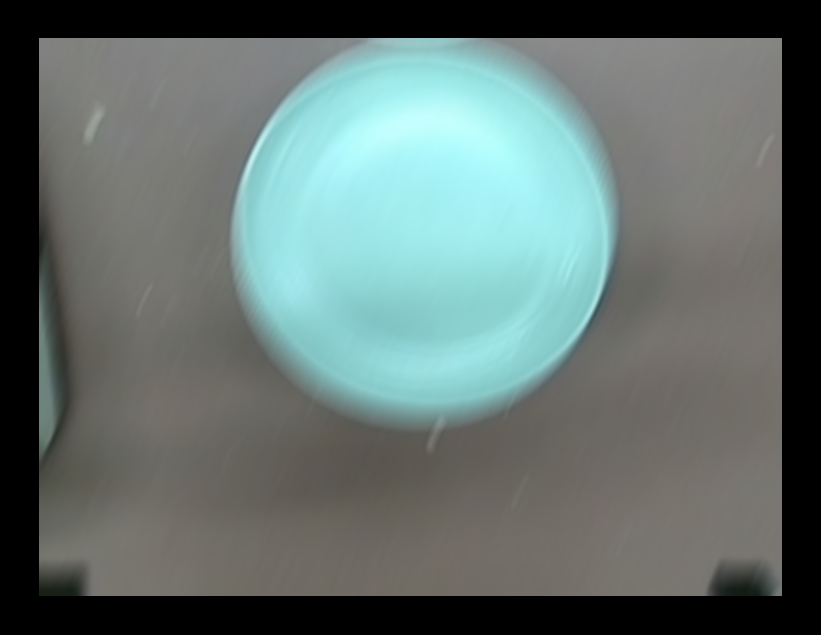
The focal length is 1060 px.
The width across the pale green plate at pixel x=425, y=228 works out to 7.8 in.
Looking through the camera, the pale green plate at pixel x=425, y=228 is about 22.7 in away.
